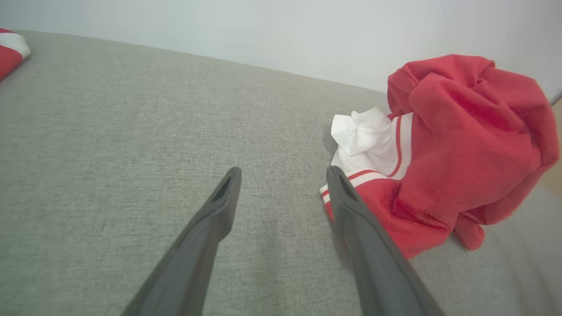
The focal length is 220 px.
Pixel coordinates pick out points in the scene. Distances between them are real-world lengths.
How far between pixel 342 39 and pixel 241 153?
1.694 ft

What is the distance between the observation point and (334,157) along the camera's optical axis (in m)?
0.226

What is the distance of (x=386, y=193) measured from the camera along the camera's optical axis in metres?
0.178

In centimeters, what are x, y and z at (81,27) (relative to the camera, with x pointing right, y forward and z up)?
(-43.4, 42.8, 30.4)

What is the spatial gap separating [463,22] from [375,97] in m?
0.445

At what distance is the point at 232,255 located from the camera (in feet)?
0.475

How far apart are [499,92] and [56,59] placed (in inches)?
17.48

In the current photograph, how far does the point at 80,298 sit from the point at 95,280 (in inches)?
0.41

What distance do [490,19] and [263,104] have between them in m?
0.781

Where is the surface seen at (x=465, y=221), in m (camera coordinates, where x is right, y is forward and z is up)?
(0.175, 0.197, -0.051)

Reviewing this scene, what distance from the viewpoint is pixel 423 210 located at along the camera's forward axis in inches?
6.32

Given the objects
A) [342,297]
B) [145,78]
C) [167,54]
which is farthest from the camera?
[167,54]

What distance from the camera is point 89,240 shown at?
4.94 inches

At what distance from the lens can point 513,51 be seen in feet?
2.153

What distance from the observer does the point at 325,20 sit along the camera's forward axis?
515 millimetres

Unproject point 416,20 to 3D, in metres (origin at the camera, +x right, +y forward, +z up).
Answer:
(0.359, 0.548, 0.396)

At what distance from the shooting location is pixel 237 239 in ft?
0.498

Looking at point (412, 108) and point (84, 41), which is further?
point (84, 41)

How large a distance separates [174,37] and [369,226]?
58.8 cm

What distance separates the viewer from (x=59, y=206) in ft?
0.430

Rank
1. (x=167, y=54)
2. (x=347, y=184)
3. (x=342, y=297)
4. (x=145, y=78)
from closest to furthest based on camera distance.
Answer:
(x=347, y=184)
(x=342, y=297)
(x=145, y=78)
(x=167, y=54)

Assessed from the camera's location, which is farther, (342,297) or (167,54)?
(167,54)
